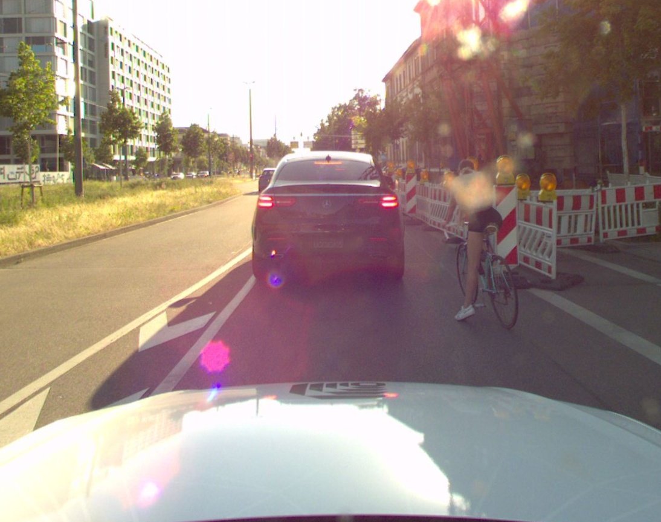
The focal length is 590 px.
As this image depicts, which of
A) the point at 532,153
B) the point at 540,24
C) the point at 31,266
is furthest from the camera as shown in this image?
the point at 532,153

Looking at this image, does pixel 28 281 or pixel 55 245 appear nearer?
pixel 28 281

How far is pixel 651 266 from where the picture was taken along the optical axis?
881 cm

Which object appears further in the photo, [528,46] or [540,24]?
[528,46]

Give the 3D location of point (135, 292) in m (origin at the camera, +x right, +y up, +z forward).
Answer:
(-2.37, -0.34, 7.26)

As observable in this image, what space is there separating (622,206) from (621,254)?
6.70 ft

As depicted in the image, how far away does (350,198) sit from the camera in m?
7.05

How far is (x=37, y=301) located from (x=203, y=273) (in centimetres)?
226

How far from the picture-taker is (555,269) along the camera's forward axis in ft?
26.4

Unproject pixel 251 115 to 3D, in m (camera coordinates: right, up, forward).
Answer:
(-10.19, 18.34, 72.04)

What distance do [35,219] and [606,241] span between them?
1231cm

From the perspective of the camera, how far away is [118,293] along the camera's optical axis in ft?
23.7

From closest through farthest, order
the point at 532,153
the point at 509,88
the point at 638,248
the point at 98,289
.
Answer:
1. the point at 98,289
2. the point at 638,248
3. the point at 532,153
4. the point at 509,88

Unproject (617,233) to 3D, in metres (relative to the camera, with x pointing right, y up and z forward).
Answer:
(5.06, 0.53, 10.44)

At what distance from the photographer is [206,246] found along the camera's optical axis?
36.9 ft

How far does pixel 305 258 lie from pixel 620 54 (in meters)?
7.42

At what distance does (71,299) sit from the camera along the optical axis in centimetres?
702

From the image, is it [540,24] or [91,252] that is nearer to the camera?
[91,252]

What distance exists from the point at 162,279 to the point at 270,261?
1.62 meters

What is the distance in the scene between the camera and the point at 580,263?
9.06 meters

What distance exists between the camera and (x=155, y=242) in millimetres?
11907

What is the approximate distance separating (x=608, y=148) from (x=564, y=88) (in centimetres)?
497

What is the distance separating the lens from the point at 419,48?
50020 mm
